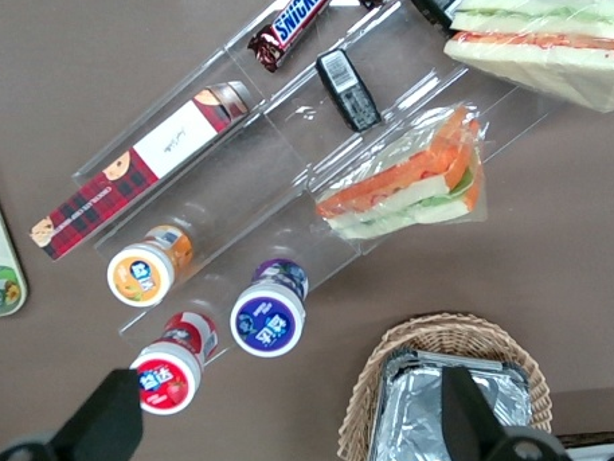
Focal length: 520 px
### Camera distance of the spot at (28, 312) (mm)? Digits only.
679

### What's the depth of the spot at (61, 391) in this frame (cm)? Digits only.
71

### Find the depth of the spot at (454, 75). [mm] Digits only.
548

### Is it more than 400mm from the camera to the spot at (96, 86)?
yes

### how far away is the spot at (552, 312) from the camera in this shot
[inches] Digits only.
24

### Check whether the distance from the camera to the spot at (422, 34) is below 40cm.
no

